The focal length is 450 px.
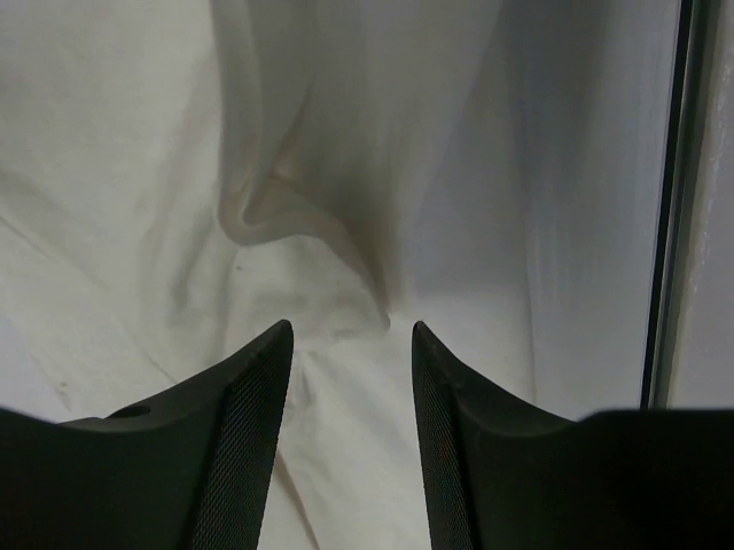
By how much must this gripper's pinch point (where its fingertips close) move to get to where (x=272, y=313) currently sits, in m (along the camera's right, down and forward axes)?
(-0.032, -0.003, 0.034)

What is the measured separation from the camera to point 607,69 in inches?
5.23

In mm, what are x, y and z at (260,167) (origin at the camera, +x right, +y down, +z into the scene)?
(-36, -38, 154)

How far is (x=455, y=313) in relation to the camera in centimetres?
17.8

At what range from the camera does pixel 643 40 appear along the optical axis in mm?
128

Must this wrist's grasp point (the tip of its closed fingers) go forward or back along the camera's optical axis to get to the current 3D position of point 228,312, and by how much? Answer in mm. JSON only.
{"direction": "forward", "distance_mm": 39}

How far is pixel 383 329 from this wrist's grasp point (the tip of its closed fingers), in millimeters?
35

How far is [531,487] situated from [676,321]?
15.0cm

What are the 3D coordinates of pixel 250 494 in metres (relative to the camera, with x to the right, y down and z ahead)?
(-0.026, 0.048, 0.100)

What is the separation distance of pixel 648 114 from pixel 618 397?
116 millimetres

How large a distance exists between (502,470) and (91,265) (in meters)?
0.197

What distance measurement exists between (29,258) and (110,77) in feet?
0.322

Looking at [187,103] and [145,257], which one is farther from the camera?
[145,257]

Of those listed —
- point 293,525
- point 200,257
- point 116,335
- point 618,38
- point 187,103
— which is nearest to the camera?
point 618,38

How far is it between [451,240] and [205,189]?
0.092 m

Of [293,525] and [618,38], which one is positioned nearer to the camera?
[618,38]

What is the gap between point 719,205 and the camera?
0.141 meters

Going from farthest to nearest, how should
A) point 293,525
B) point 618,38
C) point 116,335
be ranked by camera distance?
point 293,525 > point 116,335 > point 618,38

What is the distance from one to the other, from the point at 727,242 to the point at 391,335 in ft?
0.398

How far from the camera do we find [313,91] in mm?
143

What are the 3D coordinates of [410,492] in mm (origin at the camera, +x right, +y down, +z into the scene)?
(22, 111, 234)

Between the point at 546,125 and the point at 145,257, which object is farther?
the point at 145,257

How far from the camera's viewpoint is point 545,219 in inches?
6.14

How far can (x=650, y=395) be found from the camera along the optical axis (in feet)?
0.613

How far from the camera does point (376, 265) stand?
0.171 meters

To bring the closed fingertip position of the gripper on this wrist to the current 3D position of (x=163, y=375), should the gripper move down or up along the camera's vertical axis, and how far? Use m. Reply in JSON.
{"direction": "down", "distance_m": 0.030}

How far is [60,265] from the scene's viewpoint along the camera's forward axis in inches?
7.71
